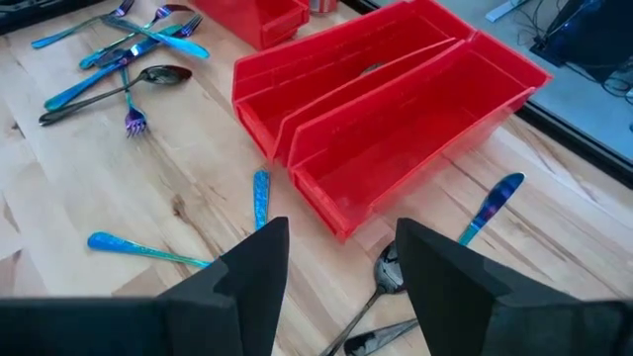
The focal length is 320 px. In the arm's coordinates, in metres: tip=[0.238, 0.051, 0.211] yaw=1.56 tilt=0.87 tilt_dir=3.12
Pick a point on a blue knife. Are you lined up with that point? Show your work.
Blue knife: at (492, 207)
Spot straight below the gripper: (322, 313)
Error right in the image ≈ 0.205 m
Error up in the image ≈ 0.121 m
Image right, in the arm's axes = (cos(yaw), sin(yaw)) = (cos(1.56), sin(1.56)) = (0.011, 1.000)
Image up, in the arm's axes = (-sin(yaw), cos(yaw)) = (-1.000, 0.011)
Move = error right * image right + error up * image up = 0.205 * (0.011, 1.000) + 0.121 * (-1.000, 0.011) = (-0.119, 0.206) m
Goal = tip + move = (0.238, 0.051) + (-0.119, 0.206) = (0.119, 0.257) m
Length of the move = sqrt((-0.119)^2 + 0.206^2) = 0.238 m
Lined up (within 0.02 m)? 0.238 >= 0.02, so no
